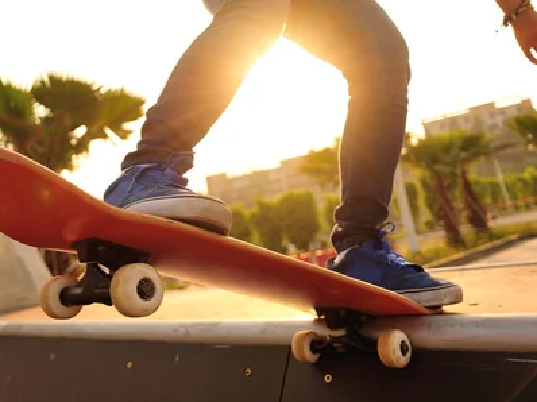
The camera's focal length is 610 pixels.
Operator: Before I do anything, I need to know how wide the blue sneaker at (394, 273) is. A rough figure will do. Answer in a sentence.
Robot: The real width of the blue sneaker at (394, 273) is roughly 0.11 m.
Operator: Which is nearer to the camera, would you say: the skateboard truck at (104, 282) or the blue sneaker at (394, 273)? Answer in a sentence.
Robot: Of the skateboard truck at (104, 282) and the blue sneaker at (394, 273), the camera is closer to the skateboard truck.
